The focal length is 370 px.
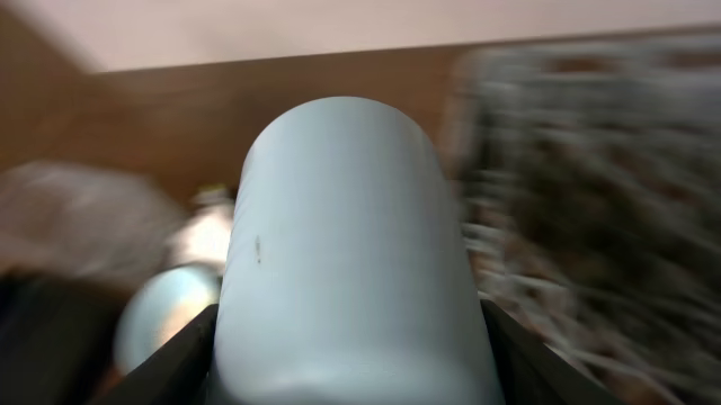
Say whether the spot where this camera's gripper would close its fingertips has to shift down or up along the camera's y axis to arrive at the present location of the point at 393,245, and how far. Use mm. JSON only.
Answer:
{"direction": "up", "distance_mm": 25}

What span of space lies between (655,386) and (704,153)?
0.709ft

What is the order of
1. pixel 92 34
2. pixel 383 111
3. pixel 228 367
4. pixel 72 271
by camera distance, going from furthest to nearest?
1. pixel 92 34
2. pixel 72 271
3. pixel 383 111
4. pixel 228 367

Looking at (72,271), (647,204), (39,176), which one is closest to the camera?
(647,204)

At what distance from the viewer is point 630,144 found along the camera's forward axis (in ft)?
1.197

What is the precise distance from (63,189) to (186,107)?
0.836ft

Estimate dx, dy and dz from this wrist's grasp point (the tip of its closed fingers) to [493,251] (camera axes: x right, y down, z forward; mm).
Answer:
(136, 16, 269)

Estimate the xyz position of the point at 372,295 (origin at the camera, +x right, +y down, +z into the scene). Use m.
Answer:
(0.003, 0.018, 0.069)

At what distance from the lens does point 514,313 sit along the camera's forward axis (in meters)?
0.328

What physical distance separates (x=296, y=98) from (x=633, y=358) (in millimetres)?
537

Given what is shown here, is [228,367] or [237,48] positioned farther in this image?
[237,48]

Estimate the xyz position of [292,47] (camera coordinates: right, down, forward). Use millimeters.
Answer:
(-116, -274, 653)

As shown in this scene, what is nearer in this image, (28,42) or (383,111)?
(383,111)

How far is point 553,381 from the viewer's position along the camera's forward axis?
0.218ft

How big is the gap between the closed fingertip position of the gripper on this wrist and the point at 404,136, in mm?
55

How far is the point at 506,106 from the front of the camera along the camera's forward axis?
0.419 m

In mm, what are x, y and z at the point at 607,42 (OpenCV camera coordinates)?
(236, -149, 341)

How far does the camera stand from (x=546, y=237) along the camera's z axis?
0.354 meters

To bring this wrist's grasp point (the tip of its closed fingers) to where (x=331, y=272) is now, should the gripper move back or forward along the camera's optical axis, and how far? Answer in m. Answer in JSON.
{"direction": "back", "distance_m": 0.024}

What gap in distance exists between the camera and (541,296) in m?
0.329

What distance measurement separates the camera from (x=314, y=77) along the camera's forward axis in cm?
61.5

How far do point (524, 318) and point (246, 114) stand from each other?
0.521 m

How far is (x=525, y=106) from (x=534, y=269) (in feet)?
0.616

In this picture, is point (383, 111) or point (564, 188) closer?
point (383, 111)

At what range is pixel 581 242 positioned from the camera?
340 mm

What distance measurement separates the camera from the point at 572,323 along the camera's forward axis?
0.309 meters

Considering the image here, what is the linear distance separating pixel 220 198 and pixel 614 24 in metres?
0.544
